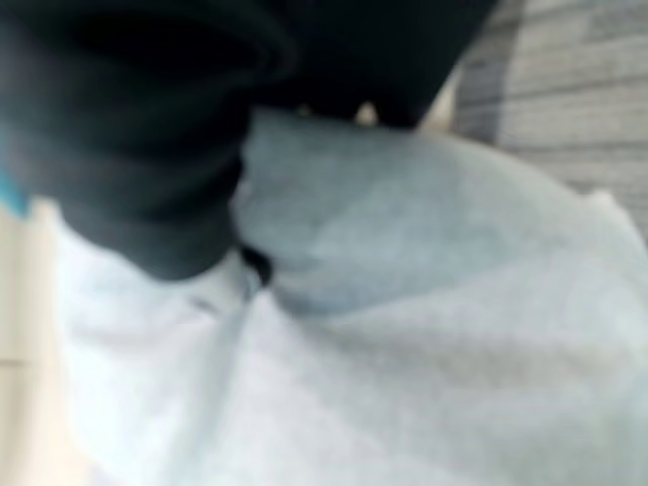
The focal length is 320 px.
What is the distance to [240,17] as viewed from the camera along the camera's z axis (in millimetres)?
58

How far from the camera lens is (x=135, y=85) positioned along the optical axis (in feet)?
0.228

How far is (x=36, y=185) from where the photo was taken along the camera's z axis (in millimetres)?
100

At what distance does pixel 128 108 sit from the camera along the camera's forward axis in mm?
69

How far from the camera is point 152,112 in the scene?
68mm

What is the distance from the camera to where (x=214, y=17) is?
5.9 centimetres

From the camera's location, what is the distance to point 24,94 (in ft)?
0.243

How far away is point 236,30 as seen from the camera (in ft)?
0.195
